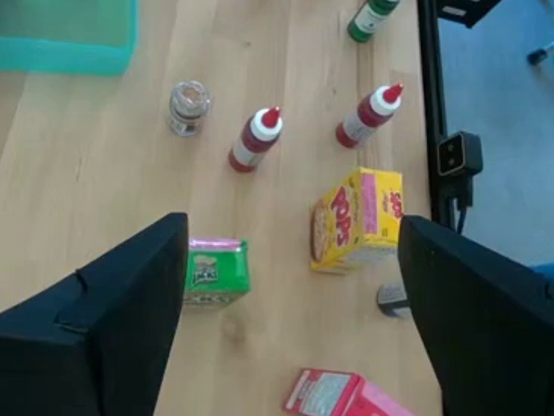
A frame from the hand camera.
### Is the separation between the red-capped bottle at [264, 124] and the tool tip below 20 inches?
yes

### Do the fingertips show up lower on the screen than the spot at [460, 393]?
no

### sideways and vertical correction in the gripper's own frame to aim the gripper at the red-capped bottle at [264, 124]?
0.2 inches right, 3.0 inches down

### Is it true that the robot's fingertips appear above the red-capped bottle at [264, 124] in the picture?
no

